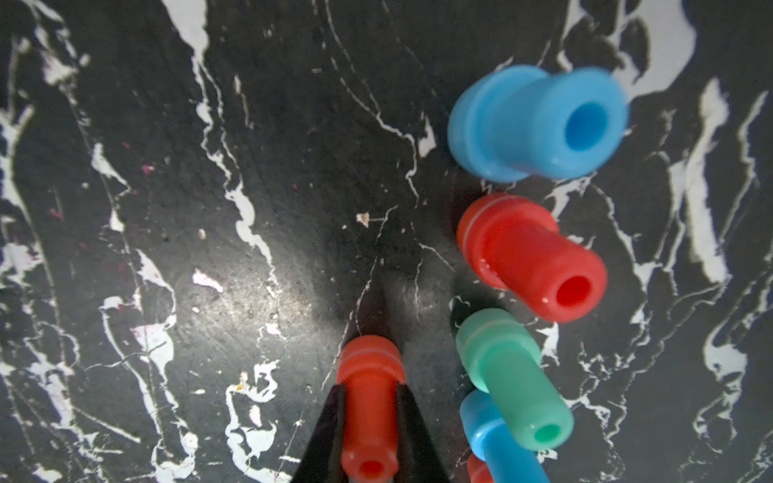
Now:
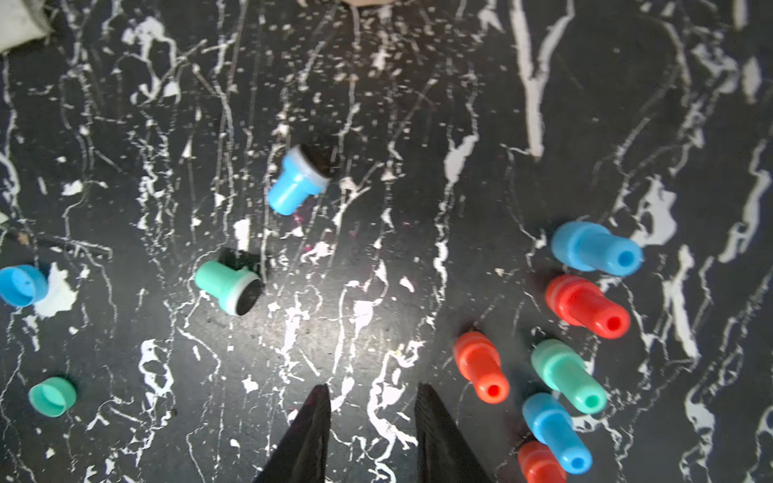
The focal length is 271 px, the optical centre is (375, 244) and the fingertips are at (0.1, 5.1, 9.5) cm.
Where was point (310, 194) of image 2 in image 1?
out of view
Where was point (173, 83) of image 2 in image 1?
out of view
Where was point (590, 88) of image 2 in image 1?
out of view
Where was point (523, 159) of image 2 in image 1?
out of view
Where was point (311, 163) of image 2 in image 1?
out of view
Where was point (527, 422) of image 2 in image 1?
[466, 433]
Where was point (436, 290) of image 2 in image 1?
[261, 278]
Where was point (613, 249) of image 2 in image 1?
[550, 110]
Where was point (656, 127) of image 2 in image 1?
out of view
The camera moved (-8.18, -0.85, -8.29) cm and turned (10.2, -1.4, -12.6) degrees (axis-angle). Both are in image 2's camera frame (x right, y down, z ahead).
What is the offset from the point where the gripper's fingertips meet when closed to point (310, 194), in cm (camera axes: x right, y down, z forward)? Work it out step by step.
Match in image 1: out of view, so can't triangulate
Depth ≈ 16.9 cm
Right of the camera ≈ -4.0 cm
Down from the camera ≈ -2.9 cm
Offset = (right, down, depth) - fingertips = (-4.0, -2.9, 16.9) - (0.1, 5.1, 9.5) = (-4.1, -8.0, 7.4) cm
Between the fingers? no
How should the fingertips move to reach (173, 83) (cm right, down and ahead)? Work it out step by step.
Match in image 1: out of view, so can't triangulate
Depth ≈ 16.0 cm
Right of the camera ≈ -12.0 cm
Down from the camera ≈ -9.0 cm
Offset = (right, down, depth) - fingertips = (-12.0, -9.0, 16.0) - (0.1, 5.1, 9.5) = (-12.1, -14.1, 6.5) cm
Between the fingers? no
